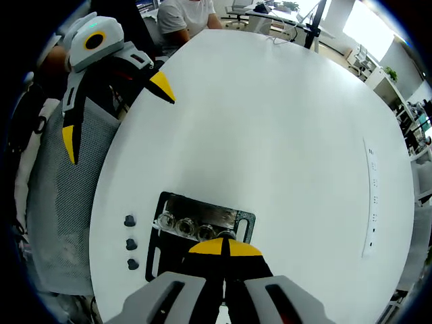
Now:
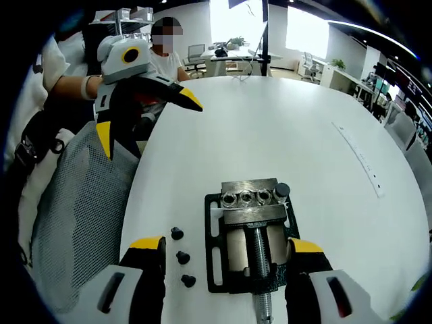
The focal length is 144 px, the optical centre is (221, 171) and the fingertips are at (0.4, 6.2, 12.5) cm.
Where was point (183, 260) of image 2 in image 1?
[131, 248]
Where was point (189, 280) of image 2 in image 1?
[133, 265]
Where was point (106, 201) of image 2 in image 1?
[83, 169]
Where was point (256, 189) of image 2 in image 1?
[201, 220]
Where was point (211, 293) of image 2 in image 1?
[147, 280]
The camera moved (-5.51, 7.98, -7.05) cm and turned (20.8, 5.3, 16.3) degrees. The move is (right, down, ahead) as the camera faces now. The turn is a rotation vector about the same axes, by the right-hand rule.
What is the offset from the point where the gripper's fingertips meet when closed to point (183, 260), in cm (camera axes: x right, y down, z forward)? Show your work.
In image 1: (131, 248)
Lens distortion: too large to triangulate
Estimated depth ≈ 16.4 cm
Right of the camera ≈ -5.2 cm
Down from the camera ≈ 12.2 cm
Offset = (right, down, depth) - fingertips = (-5.2, 12.2, 16.4) - (0.4, 6.2, 12.5) = (-5.6, 6.0, 3.9) cm
Between the fingers? no
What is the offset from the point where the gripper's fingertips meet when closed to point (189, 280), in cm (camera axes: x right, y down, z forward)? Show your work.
In image 1: (133, 265)
Lens distortion: too large to triangulate
Estimated depth ≈ 14.6 cm
Right of the camera ≈ -4.3 cm
Down from the camera ≈ 14.4 cm
Offset = (right, down, depth) - fingertips = (-4.3, 14.4, 14.6) - (0.4, 6.2, 12.5) = (-4.7, 8.2, 2.1) cm
Between the fingers? no
